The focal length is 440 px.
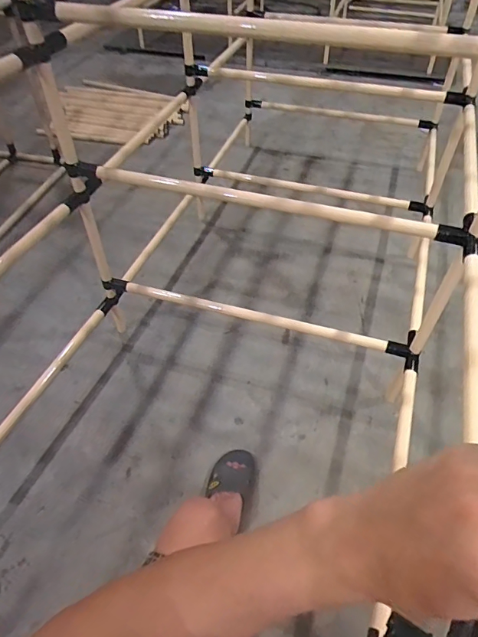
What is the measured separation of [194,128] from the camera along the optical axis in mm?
1491

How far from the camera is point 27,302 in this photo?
1384mm

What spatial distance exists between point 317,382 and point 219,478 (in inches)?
15.61

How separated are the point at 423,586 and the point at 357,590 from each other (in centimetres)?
4.4

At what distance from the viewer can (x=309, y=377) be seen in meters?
1.25

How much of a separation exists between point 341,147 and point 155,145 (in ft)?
3.11

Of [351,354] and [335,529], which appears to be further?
[351,354]

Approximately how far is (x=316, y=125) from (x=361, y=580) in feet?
7.46

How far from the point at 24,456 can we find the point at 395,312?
1154mm

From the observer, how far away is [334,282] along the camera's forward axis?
152.1 cm

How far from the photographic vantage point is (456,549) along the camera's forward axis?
17.5 cm

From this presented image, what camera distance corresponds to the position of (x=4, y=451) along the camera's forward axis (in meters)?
1.02

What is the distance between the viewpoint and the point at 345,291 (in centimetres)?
149.4

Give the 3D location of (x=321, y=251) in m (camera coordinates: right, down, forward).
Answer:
(0.314, -0.256, 1.663)

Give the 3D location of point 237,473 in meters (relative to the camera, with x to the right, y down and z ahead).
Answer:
(-0.003, 0.371, 1.042)

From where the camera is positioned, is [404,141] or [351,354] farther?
[404,141]

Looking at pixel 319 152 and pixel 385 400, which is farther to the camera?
pixel 319 152

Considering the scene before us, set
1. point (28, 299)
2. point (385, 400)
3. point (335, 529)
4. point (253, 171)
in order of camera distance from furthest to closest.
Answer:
1. point (253, 171)
2. point (28, 299)
3. point (385, 400)
4. point (335, 529)

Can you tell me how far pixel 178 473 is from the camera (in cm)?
107.7

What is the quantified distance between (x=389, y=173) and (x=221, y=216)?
85.1 cm

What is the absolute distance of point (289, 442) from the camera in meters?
1.13

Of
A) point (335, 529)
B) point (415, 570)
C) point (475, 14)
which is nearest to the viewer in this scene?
point (415, 570)

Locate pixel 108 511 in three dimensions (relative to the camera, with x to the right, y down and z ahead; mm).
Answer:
(-300, 442, 1000)
